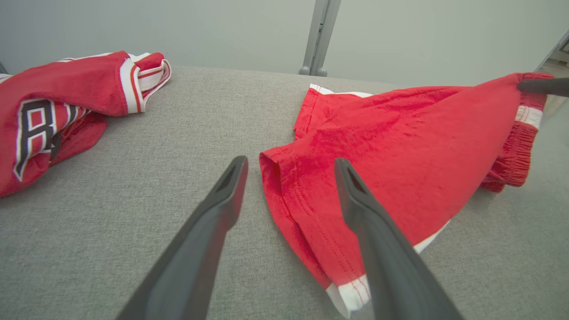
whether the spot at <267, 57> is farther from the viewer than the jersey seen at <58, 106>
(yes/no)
yes
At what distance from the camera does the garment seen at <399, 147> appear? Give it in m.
Approximately 0.22 m.
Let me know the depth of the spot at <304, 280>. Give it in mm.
About 162 mm.
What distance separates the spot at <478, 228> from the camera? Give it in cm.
22 cm or so.
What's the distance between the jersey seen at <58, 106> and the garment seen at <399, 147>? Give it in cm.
My estimate is 32 cm.
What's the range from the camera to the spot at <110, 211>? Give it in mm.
170 mm, roughly.
